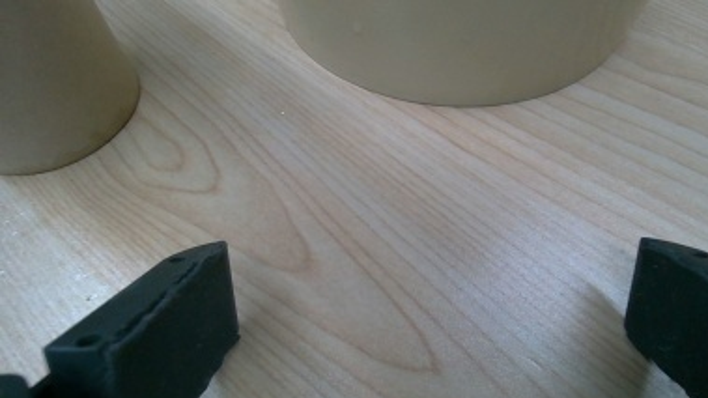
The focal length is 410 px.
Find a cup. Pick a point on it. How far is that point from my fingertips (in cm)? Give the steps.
Where the fingertips would meet: pixel (427, 255), depth ≈ 11.2 cm
Cup: pixel (438, 51), depth ≈ 10.9 cm
Ahead = object depth - fingertip depth = 10.9 - 11.2 = -0.3 cm
Right of the fingertips ≈ 0.3 cm
Down from the fingertips ≈ -5.5 cm
Straight-line distance = √(ahead² + right² + down²) = √((-0.3)² + 0.3² + (-5.5)²) = 5.5 cm
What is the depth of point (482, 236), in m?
0.107
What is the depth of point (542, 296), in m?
0.100
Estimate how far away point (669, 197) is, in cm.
11.2
